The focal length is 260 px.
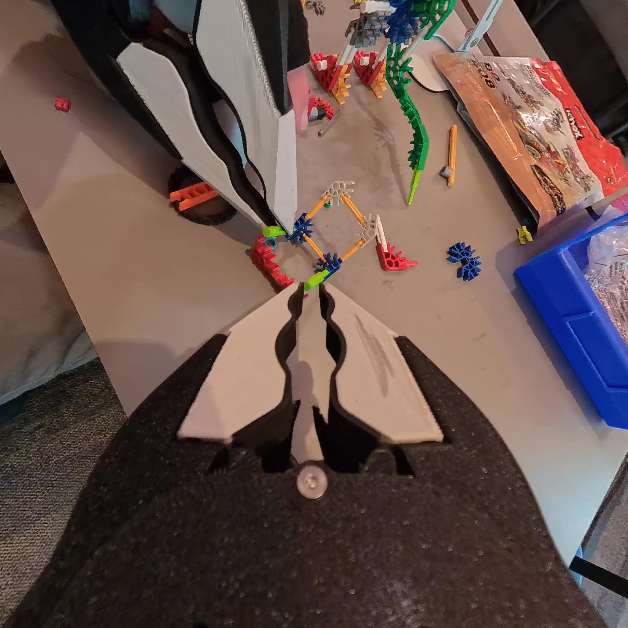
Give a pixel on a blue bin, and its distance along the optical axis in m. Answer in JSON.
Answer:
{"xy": [577, 322], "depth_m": 0.240}

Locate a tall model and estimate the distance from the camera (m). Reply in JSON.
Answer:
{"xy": [404, 68], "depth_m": 0.220}

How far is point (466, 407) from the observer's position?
71mm

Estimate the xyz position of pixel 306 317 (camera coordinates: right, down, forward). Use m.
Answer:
(-0.005, 0.002, 0.188)

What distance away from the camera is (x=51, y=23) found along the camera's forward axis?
0.173 meters

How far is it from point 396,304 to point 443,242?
9.2 cm

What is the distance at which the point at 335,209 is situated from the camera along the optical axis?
0.220 meters

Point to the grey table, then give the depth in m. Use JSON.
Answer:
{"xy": [451, 334], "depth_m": 0.232}

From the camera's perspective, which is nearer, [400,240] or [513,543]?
[513,543]

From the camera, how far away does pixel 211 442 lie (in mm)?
63

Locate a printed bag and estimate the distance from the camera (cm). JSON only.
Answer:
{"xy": [537, 129], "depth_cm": 36.6}

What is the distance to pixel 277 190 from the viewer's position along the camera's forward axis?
5.46 inches

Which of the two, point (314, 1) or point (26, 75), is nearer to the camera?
point (26, 75)

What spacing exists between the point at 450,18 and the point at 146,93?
0.465 m

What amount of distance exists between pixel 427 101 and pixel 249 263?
0.299 m

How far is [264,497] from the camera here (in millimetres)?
49

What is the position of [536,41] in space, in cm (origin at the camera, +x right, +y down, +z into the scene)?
(38.9, -47.7, 46.2)

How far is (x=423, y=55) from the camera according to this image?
31.6 centimetres

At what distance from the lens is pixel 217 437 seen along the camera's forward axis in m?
0.063

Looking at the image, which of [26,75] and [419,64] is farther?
[419,64]

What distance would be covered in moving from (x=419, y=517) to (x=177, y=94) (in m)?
0.170
